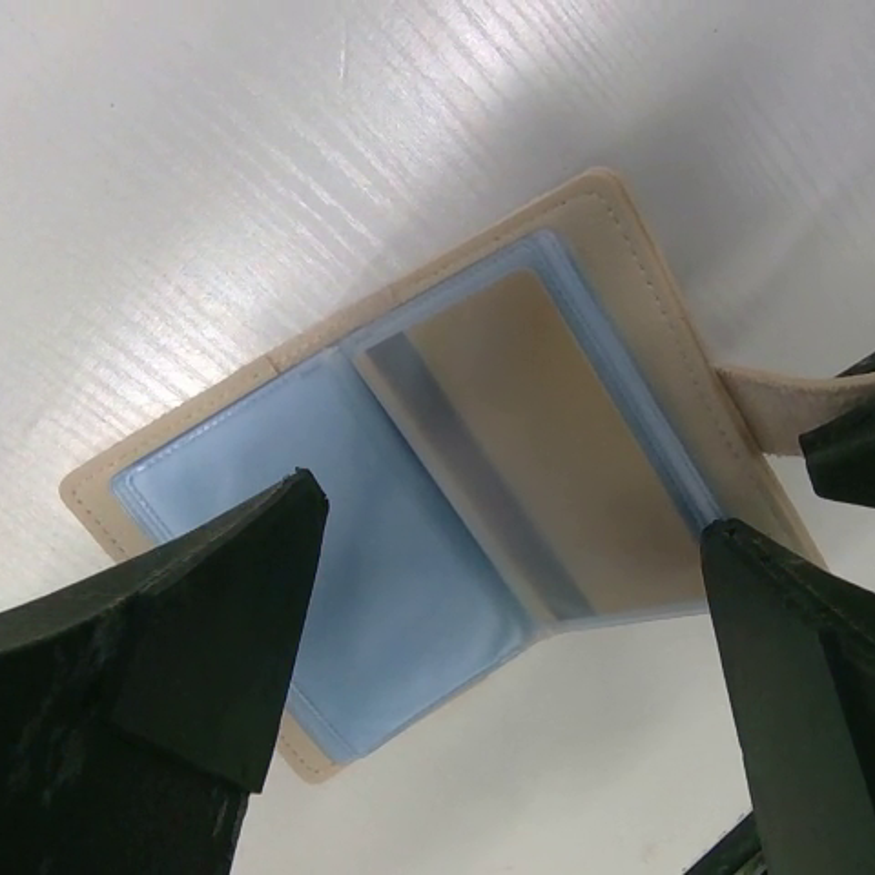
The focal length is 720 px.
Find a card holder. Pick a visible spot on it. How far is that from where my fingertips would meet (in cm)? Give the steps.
Where the fingertips would meet: at (506, 536), depth ≈ 14.9 cm
Card holder: at (518, 429), depth ≈ 15.2 cm
Forward = object depth - fingertip depth = 15.2 - 14.9 = 0.3 cm
Right of the fingertips ≈ 0.2 cm
Down from the fingertips ≈ -2.2 cm
Straight-line distance = √(forward² + right² + down²) = √(0.3² + 0.2² + (-2.2)²) = 2.2 cm
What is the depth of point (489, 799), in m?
0.211
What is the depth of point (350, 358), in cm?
16.9
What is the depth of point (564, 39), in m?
0.164
